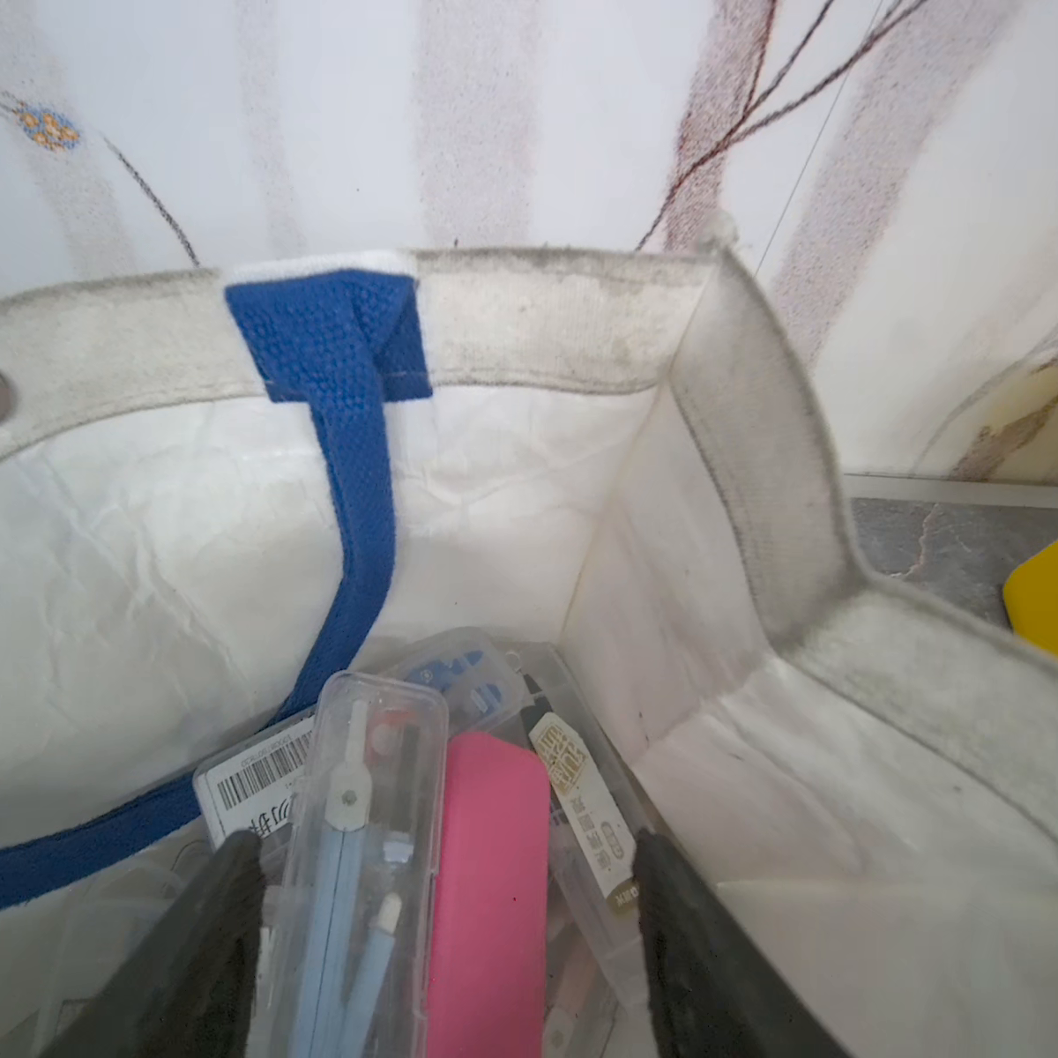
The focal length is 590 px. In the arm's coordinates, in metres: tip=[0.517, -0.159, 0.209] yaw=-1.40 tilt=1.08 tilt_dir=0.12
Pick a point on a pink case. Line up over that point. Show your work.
Pink case: pixel (490, 883)
Where the gripper would land: (424, 908)
Offset right in the picture: about 0.021 m
Offset up in the picture: about 0.006 m
Picture right, in the arm's axes = (cos(yaw), sin(yaw)) = (cos(-1.40), sin(-1.40)) = (0.170, -0.985)
Picture up, in the arm's axes = (-sin(yaw), cos(yaw)) = (0.985, 0.170)
Move = offset right * picture right + offset up * picture up = 0.021 * (0.170, -0.985) + 0.006 * (0.985, 0.170) = (0.009, -0.020) m
Target = tip + move = (0.517, -0.159) + (0.009, -0.020) = (0.526, -0.179) m
Distance to move = sqrt(0.009^2 + (-0.020)^2) = 0.022 m
Already lined up (within 0.02 m)? 0.022 >= 0.02, so no
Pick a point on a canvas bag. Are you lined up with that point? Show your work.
Canvas bag: pixel (78, 582)
Where the gripper would land: (424, 908)
Offset right in the picture: about -0.094 m
Offset up in the picture: about 0.064 m
Picture right, in the arm's axes = (cos(yaw), sin(yaw)) = (cos(-1.40), sin(-1.40)) = (0.170, -0.985)
Picture up, in the arm's axes = (-sin(yaw), cos(yaw)) = (0.985, 0.170)
Move = offset right * picture right + offset up * picture up = -0.094 * (0.170, -0.985) + 0.064 * (0.985, 0.170) = (0.047, 0.103) m
Target = tip + move = (0.517, -0.159) + (0.047, 0.103) = (0.564, -0.056) m
Distance to move = sqrt(0.047^2 + 0.103^2) = 0.113 m
Lined up (within 0.02 m)? 0.113 >= 0.02, so no
